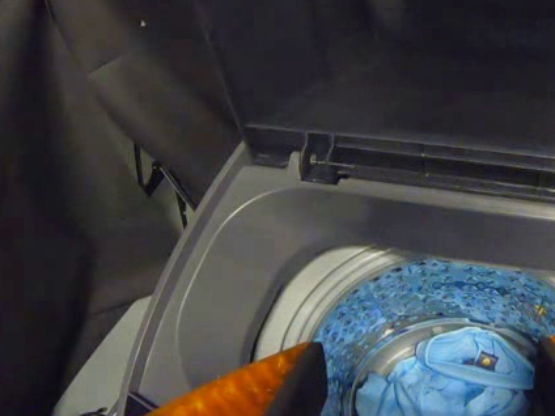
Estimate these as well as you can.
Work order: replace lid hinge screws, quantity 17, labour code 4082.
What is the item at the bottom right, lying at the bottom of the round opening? It is a crumpled piece of light blue fabric that looks like clothing.
How far off is the spot at pixel (484, 122) from the spot at pixel (437, 105) in cm? Digits only. 3.1
what's the real distance the grey top-loading washing machine near (212, 283) to the spot at pixel (380, 219)
(Unit: cm) Digits only. 12.5
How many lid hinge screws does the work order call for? The work order calls for 17 lid hinge screws.
From where the camera is, is the spot at pixel (368, 29) the more distant one compared to the spot at pixel (439, 202)? (Y/N) N
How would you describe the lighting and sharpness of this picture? Dim surroundings, somewhat soft and grainy
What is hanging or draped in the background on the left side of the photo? Dark, creased fabric-like material fills the background on the left.
